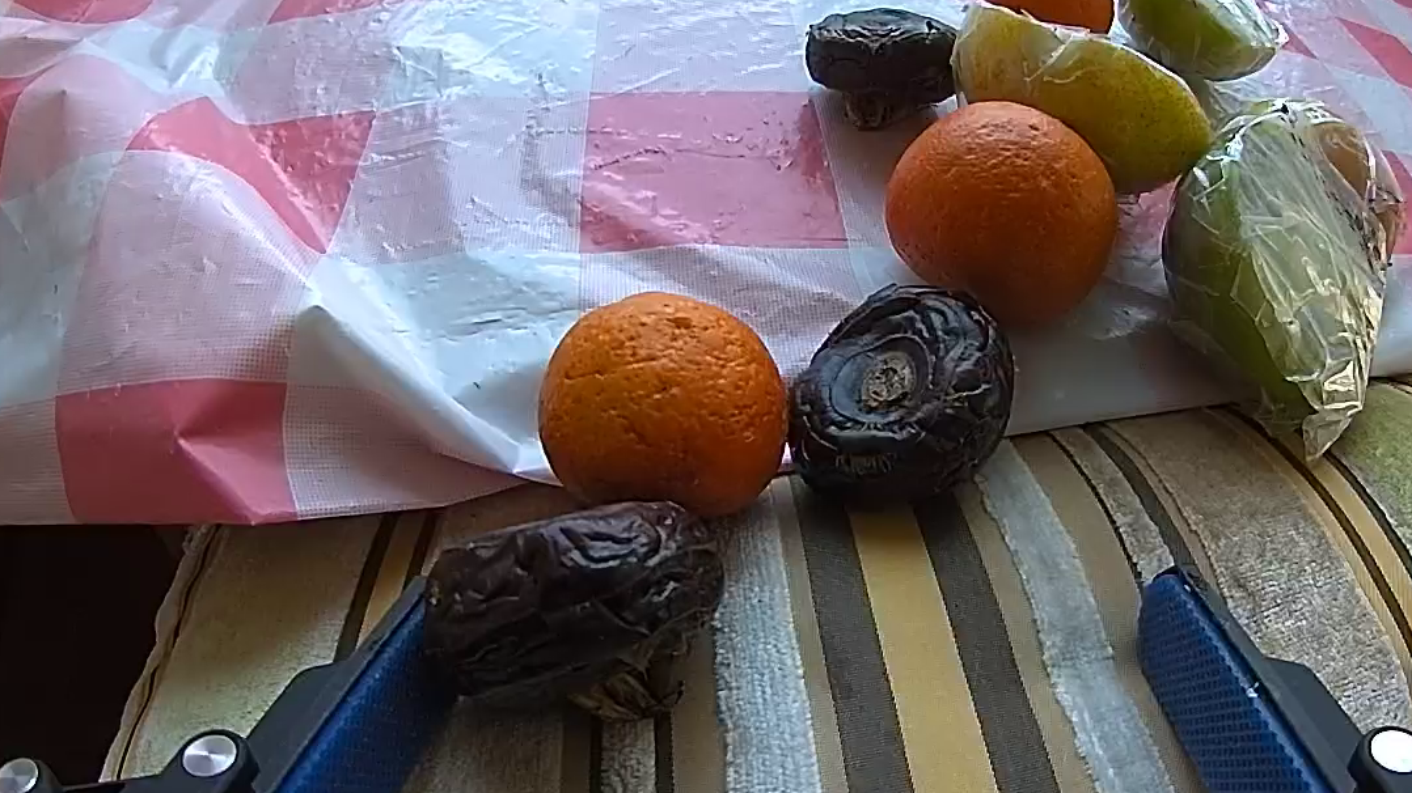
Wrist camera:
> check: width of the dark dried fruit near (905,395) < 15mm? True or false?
false
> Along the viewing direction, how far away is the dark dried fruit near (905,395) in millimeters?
126
